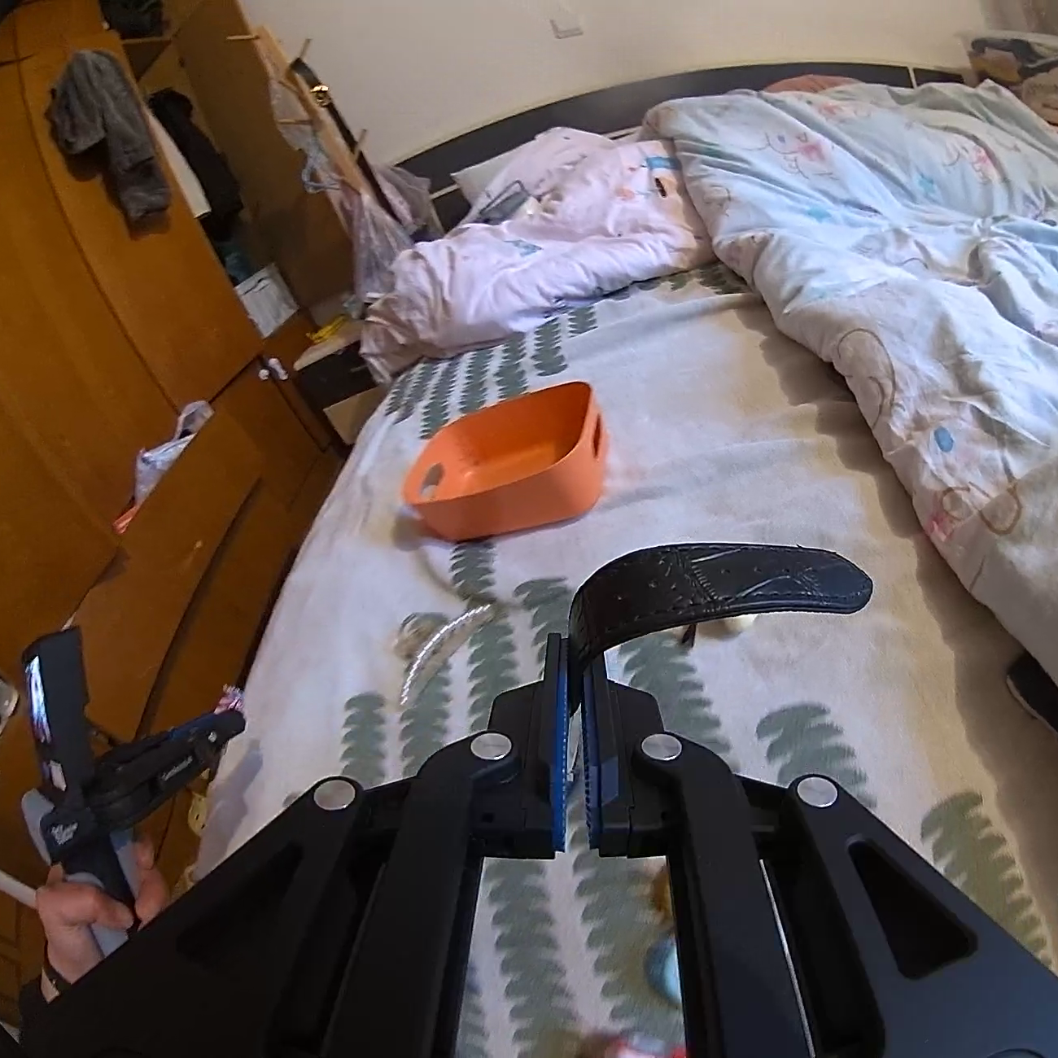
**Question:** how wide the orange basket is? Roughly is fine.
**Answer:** 8in

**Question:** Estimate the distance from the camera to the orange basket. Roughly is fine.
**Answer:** 22in

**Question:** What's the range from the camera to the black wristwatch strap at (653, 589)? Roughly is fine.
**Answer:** 4in

